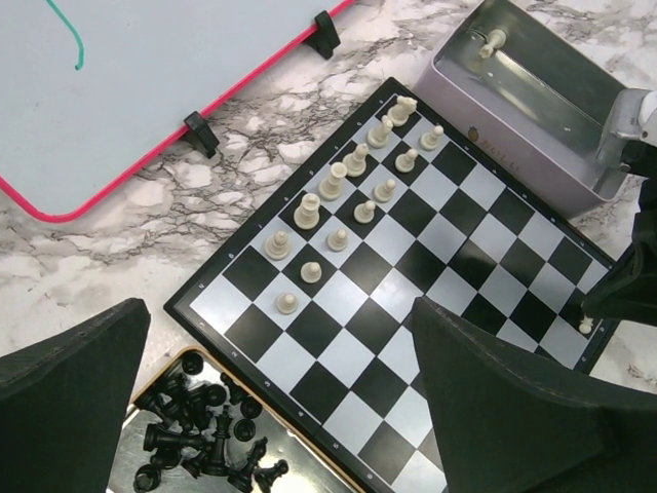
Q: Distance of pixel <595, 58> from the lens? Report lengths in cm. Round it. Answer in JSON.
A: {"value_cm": 48}
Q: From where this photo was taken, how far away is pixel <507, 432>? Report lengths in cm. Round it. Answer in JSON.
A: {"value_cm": 8}
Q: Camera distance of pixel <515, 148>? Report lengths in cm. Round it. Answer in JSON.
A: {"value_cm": 38}
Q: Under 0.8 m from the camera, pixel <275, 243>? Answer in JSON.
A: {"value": true}
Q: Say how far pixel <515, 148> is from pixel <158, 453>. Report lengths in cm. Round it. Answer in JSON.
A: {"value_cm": 36}
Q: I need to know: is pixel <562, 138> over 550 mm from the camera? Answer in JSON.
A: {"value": false}
